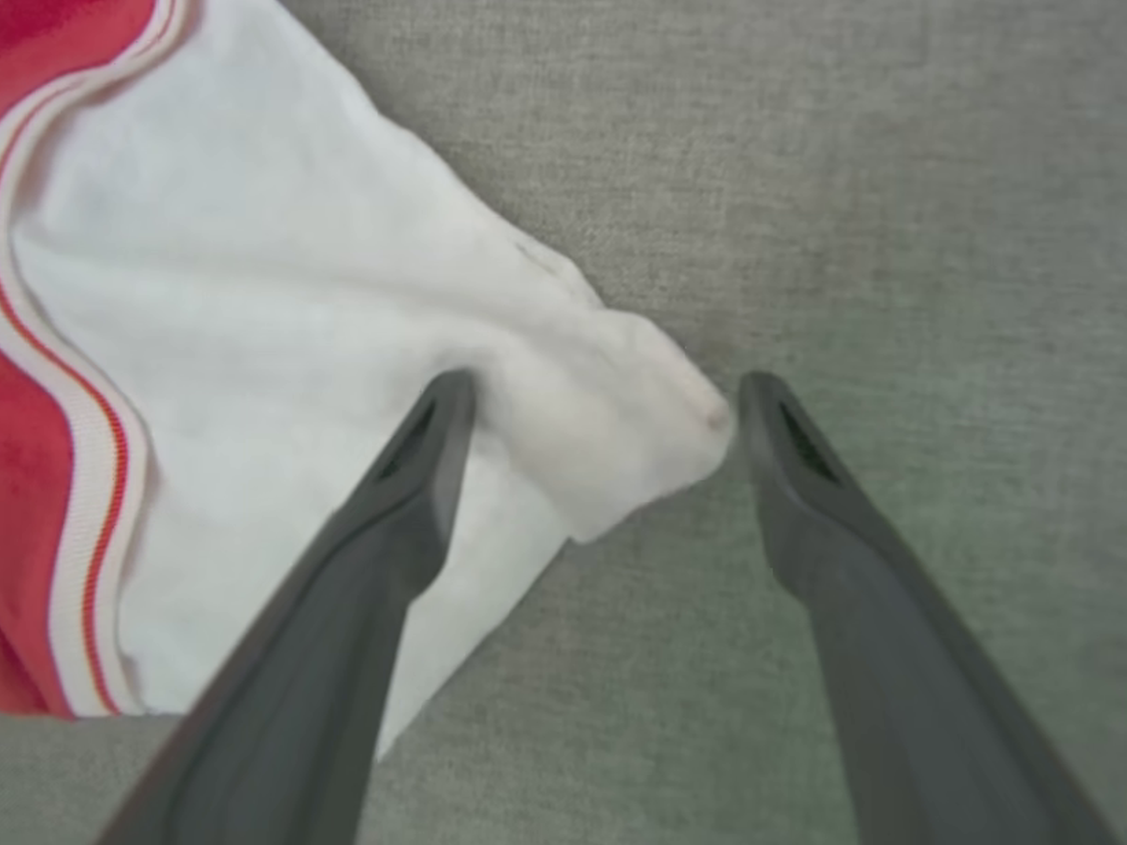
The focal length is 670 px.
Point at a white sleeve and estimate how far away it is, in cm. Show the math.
Location: (271, 265)
Edge pixels: (118, 596), (474, 197)
Span in pixels = sqrt((474 - 118)^2 + (596 - 197)^2) = 535 px
True span ≈ 10.1 cm
Depth = focal length * true span / span in pixels = 670 * 10.1 / 535 = 12.6 cm
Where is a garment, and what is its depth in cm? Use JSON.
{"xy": [111, 275], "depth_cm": 12.2}
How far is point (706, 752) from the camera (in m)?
0.12
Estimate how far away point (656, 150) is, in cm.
11.9
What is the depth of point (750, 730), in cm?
11.6
